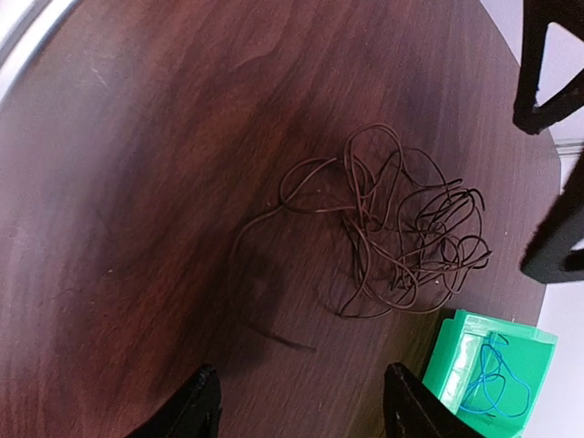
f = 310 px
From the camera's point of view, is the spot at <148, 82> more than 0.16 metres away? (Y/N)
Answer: N.
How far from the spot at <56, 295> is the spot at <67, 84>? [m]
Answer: ~0.089 metres.
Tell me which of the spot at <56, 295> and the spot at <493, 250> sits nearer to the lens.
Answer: The spot at <56, 295>.
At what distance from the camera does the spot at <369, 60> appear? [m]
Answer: ~0.181 metres.
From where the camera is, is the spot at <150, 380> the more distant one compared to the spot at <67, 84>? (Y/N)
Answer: Y.
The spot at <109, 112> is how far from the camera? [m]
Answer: ~0.109 metres.
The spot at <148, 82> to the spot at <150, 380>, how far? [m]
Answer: ~0.135 metres.
